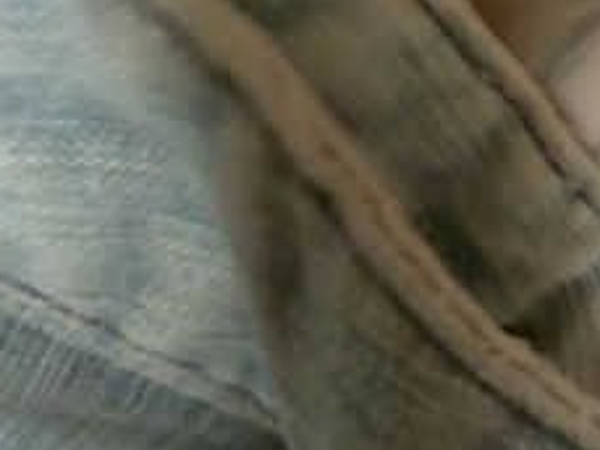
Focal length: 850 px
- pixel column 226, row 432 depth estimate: 11 centimetres.
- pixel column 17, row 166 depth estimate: 10 centimetres.
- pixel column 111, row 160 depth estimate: 10 centimetres.
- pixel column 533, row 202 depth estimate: 9 centimetres.
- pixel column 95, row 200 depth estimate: 10 centimetres.
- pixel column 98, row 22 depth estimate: 9 centimetres.
